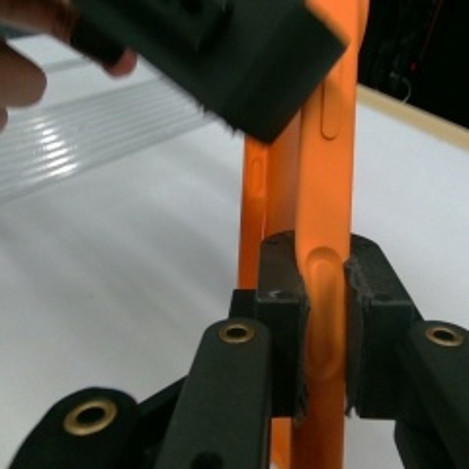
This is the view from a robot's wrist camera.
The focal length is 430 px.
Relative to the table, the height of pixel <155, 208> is zero centimetres.
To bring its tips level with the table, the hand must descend ten centimetres.
